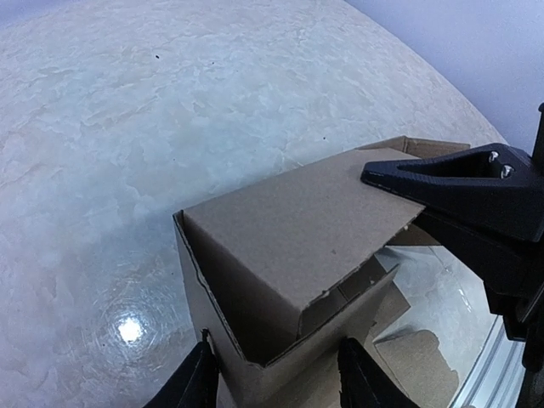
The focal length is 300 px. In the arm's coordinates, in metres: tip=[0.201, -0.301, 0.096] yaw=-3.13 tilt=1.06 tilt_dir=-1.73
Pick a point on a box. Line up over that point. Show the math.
Box: pixel (284, 276)
Where the gripper would land: (276, 352)
Error right in the picture: about -0.007 m (as if seen from straight overhead; perspective puts the point's pixel right of the landing spot)
Error up in the picture: about 0.017 m
Picture right, in the arm's axes = (cos(yaw), sin(yaw)) = (cos(-3.13), sin(-3.13)) = (-1.000, -0.012)
Picture up, in the arm's axes = (-sin(yaw), cos(yaw)) = (0.012, -1.000)
Move = error right * picture right + error up * picture up = -0.007 * (-1.000, -0.012) + 0.017 * (0.012, -1.000) = (0.007, -0.017) m
Goal = tip + move = (0.201, -0.301) + (0.007, -0.017) = (0.208, -0.318) m
Distance to move = sqrt(0.007^2 + (-0.017)^2) = 0.018 m
Lined up before moving (within 0.02 m)? 0.018 < 0.02, so yes
